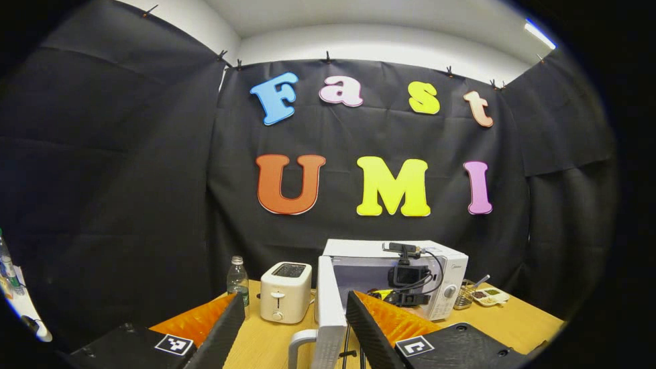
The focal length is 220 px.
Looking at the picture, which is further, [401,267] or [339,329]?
[401,267]

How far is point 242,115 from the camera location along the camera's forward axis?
1029 mm

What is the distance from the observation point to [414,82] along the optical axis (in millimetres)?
1075

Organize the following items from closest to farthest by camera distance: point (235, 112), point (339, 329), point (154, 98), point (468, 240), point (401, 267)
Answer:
point (339, 329), point (401, 267), point (154, 98), point (468, 240), point (235, 112)

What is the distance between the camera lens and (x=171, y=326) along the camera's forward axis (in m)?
0.066

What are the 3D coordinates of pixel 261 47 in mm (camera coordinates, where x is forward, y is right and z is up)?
(1562, -565, 1493)

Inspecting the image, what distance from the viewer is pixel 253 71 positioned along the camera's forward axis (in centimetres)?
109.6

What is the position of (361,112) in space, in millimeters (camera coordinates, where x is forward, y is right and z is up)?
(1035, 177, 419)

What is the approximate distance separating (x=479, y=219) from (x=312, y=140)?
0.988m

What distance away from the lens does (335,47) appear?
1.426 metres

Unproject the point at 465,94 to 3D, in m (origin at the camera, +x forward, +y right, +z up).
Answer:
(1.059, 0.900, 0.665)

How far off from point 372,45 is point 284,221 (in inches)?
56.69

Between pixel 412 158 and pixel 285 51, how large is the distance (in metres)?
1.527

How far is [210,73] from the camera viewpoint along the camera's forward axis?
0.929m

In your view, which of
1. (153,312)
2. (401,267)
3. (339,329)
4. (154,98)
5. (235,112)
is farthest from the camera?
(235,112)

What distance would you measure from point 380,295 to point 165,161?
926 mm

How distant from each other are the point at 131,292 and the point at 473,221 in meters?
1.586

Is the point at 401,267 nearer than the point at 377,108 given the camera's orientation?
Yes

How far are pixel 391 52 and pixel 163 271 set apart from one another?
6.172 ft

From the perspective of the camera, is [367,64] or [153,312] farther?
[367,64]

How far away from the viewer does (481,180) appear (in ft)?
3.092

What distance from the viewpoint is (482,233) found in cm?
90.0

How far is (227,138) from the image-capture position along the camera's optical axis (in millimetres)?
985
